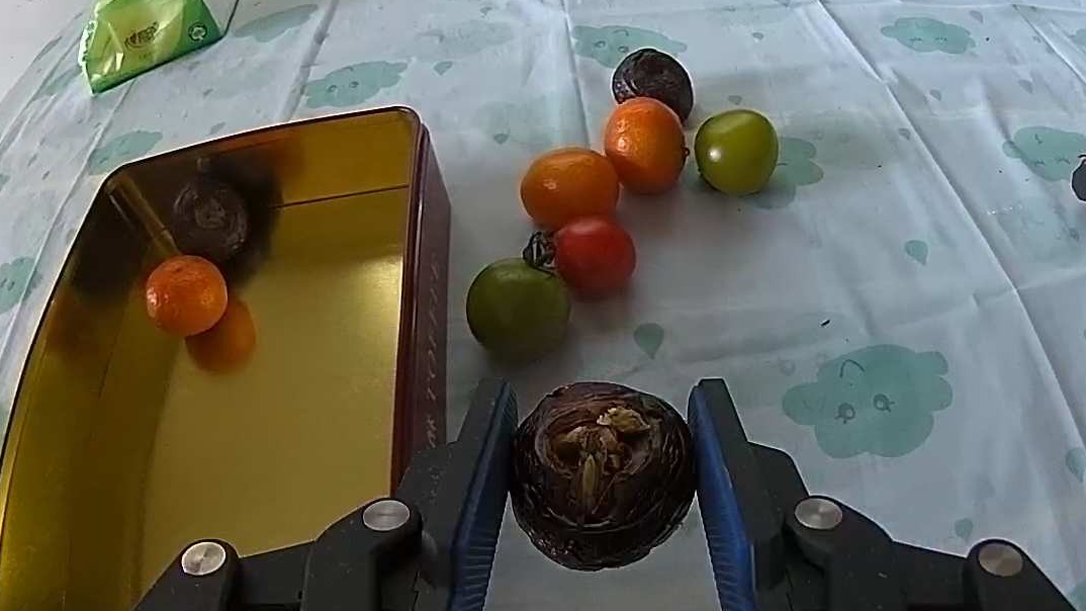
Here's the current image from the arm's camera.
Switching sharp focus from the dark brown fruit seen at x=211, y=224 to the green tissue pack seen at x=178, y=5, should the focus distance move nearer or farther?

farther

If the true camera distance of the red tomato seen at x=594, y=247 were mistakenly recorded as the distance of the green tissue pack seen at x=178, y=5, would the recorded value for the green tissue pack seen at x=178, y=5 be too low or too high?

too low

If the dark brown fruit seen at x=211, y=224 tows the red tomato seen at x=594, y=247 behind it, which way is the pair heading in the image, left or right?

left

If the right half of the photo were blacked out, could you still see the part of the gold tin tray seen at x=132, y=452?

yes

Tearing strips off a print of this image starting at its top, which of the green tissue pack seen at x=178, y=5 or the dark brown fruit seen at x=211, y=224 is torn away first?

the green tissue pack

